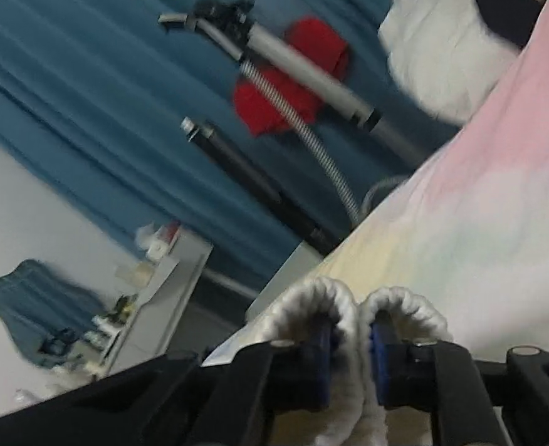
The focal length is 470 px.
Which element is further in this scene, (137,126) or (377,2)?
(137,126)

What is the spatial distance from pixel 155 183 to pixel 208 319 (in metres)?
0.71

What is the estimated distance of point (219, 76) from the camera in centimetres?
159.5

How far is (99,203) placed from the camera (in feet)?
6.51

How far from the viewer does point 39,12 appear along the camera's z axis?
1.56 m

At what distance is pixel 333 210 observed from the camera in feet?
5.57

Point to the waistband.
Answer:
[414,307]

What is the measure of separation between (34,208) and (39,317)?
0.54m

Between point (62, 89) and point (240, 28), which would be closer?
point (240, 28)

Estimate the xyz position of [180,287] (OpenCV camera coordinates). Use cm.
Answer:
(-38.1, 25.7, 182.3)

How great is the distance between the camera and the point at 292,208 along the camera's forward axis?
132.6cm

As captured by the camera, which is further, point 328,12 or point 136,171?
point 136,171

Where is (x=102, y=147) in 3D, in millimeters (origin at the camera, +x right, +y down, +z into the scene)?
(-729, -308, 1842)

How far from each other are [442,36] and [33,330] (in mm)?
1698

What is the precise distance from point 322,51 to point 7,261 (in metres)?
1.50

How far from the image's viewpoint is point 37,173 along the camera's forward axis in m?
1.94

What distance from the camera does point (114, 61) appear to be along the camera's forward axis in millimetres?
1640

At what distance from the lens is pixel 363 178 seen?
63.49 inches
